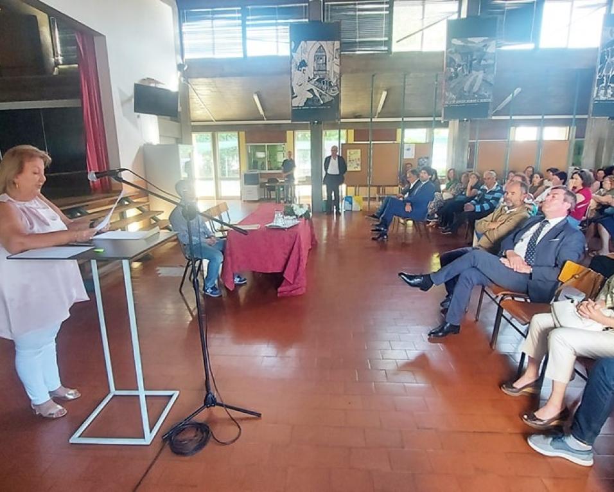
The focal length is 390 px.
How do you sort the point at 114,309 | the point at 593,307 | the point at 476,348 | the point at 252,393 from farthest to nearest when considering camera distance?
the point at 114,309 → the point at 476,348 → the point at 252,393 → the point at 593,307

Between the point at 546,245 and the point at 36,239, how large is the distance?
2.97 m

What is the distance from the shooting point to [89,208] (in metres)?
4.88

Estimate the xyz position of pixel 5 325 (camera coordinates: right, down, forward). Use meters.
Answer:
(-1.42, 0.37, 1.83)

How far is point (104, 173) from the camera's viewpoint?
1632 millimetres

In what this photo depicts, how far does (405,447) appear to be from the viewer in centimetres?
187

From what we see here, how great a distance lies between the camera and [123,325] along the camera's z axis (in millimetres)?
3303

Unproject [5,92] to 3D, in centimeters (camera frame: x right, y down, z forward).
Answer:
(-507, -257, 653)

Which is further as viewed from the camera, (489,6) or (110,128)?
(489,6)

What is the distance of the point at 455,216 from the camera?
6770 mm

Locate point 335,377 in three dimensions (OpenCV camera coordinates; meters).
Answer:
(0.18, 0.84, 2.47)

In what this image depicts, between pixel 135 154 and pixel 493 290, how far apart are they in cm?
598

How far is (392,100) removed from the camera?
10.6m

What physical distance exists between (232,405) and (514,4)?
9.56m

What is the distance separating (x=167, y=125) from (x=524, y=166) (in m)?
9.07

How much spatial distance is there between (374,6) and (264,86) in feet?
9.94

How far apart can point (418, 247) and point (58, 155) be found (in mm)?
6196

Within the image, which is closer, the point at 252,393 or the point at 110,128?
the point at 252,393

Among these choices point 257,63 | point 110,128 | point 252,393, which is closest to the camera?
point 252,393

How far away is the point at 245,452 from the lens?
1.85 metres

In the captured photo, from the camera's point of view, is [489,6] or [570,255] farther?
[489,6]

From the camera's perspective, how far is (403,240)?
247 inches

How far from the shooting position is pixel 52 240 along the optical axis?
5.62 feet
